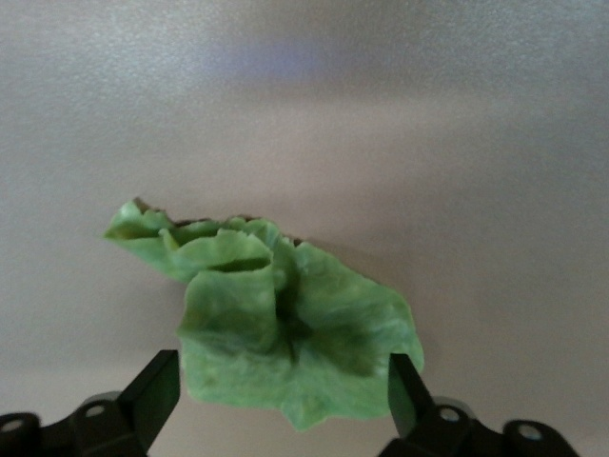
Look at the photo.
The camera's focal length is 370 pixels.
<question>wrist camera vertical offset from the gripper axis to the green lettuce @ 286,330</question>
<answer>up 19 mm</answer>
